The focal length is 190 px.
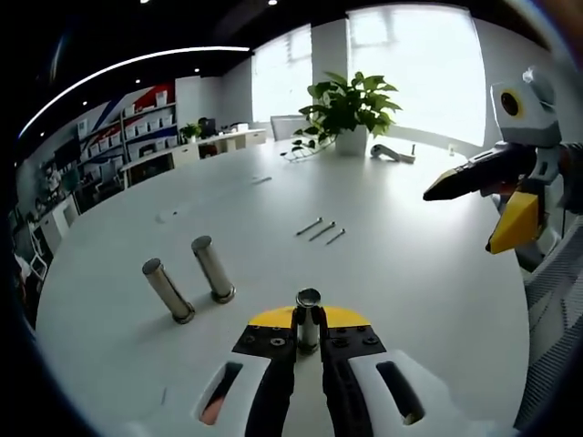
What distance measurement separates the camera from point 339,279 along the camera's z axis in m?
0.190

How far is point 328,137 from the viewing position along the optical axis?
642 millimetres

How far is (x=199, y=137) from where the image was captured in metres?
2.847

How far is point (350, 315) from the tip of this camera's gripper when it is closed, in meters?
0.034

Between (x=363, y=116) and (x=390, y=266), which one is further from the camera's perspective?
(x=363, y=116)

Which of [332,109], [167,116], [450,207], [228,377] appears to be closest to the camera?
[228,377]

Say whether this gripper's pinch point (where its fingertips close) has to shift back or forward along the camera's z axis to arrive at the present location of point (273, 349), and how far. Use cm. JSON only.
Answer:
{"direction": "back", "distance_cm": 5.1}

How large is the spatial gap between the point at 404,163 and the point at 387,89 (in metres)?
0.304

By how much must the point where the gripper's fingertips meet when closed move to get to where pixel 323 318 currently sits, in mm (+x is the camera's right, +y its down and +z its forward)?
(7, -9, -24)

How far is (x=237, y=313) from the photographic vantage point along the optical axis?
15.3cm

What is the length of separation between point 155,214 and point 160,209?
0.022 meters

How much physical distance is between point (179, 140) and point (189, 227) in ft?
16.252

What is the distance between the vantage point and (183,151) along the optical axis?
7.134ft

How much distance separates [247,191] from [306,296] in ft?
1.145

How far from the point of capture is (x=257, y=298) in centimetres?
17.0

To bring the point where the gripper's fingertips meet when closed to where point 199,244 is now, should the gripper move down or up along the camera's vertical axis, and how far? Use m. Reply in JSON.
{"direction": "up", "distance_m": 0.041}

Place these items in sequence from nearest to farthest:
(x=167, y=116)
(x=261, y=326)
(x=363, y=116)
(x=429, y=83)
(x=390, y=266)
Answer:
1. (x=261, y=326)
2. (x=390, y=266)
3. (x=363, y=116)
4. (x=429, y=83)
5. (x=167, y=116)

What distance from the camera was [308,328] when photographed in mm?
109

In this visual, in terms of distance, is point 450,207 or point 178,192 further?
point 178,192

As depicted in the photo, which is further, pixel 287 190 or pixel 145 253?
pixel 287 190

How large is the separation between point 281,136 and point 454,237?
153.0 centimetres

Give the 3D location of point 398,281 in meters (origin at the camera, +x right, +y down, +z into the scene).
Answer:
(0.099, 0.062, 0.179)

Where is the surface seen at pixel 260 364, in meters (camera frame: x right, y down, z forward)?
(-0.015, 0.051, 0.054)

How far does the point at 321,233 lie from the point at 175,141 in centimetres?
511.0

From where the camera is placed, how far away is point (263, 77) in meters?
3.184

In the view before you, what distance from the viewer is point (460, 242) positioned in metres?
0.224

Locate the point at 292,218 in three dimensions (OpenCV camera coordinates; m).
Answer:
(-0.017, -0.006, 0.299)
